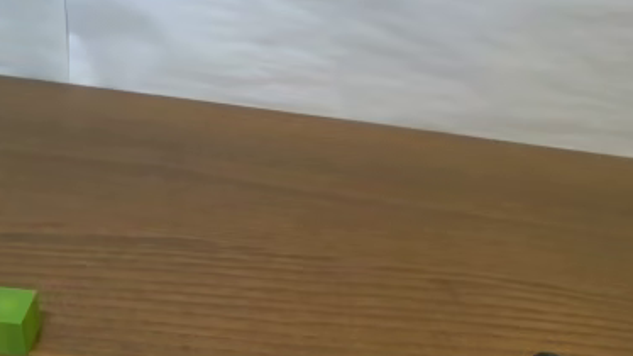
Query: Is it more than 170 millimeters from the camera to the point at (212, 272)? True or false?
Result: True.
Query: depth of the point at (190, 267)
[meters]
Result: 0.378
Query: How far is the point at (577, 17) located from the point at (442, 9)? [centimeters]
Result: 13.7
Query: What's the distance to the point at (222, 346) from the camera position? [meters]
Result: 0.317
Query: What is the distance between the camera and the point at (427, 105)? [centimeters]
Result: 65.3
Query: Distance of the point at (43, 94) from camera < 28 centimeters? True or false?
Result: False.
